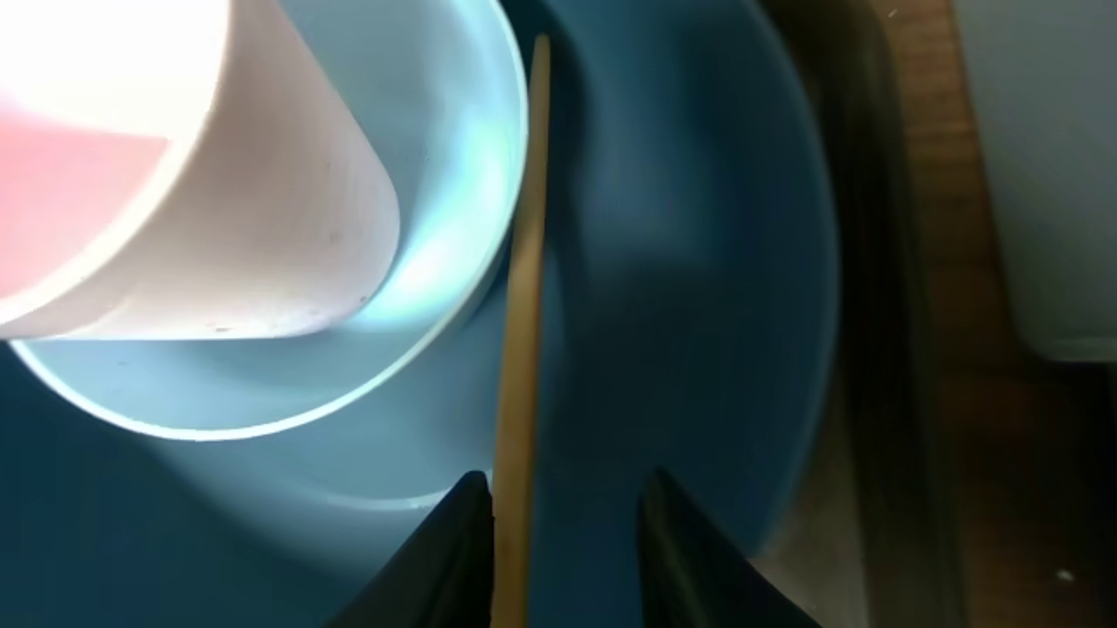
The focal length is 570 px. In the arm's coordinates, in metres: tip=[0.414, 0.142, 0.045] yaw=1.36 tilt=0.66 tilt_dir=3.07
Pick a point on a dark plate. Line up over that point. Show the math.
Dark plate: at (698, 314)
Spot straight below the gripper: (573, 492)
Error right in the image ≈ 0.031 m
Error up in the image ≈ 0.042 m
Image right, in the arm's axes = (cos(yaw), sin(yaw)) = (cos(1.36), sin(1.36)) = (0.209, 0.978)
Image up, in the arm's axes = (-sin(yaw), cos(yaw)) = (-0.978, 0.209)
Move = error right × image right + error up × image up = 0.031 × (0.209, 0.978) + 0.042 × (-0.978, 0.209) = (-0.035, 0.039) m
Goal = tip + move = (0.414, 0.142) + (-0.035, 0.039) = (0.379, 0.181) m
Length of the move = √((-0.035)² + 0.039²) = 0.052 m
Lined up to begin with (within 0.02 m)? 0.052 ≥ 0.02, so no
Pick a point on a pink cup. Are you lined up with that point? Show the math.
Pink cup: at (175, 175)
Spot straight below the gripper: (573, 492)
Error right in the image ≈ -0.042 m
Error up in the image ≈ 0.043 m
Image right, in the arm's axes = (cos(yaw), sin(yaw)) = (cos(1.36), sin(1.36)) = (0.209, 0.978)
Image up, in the arm's axes = (-sin(yaw), cos(yaw)) = (-0.978, 0.209)
Move = error right × image right + error up × image up = -0.042 × (0.209, 0.978) + 0.043 × (-0.978, 0.209) = (-0.051, -0.032) m
Goal = tip + move = (0.414, 0.142) + (-0.051, -0.032) = (0.363, 0.110) m
Length of the move = √((-0.051)² + (-0.032)²) = 0.060 m
Lined up (within 0.02 m)? 0.060 ≥ 0.02, so no
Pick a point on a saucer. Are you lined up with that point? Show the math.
Saucer: at (419, 299)
Spot straight below the gripper: (573, 492)
Error right in the image ≈ -0.040 m
Error up in the image ≈ 0.048 m
Image right, in the arm's axes = (cos(yaw), sin(yaw)) = (cos(1.36), sin(1.36)) = (0.209, 0.978)
Image up, in the arm's axes = (-sin(yaw), cos(yaw)) = (-0.978, 0.209)
Move = error right × image right + error up × image up = -0.040 × (0.209, 0.978) + 0.048 × (-0.978, 0.209) = (-0.055, -0.029) m
Goal = tip + move = (0.414, 0.142) + (-0.055, -0.029) = (0.359, 0.113) m
Length of the move = √((-0.055)² + (-0.029)²) = 0.062 m
Lined up (within 0.02 m)? 0.062 ≥ 0.02, so no
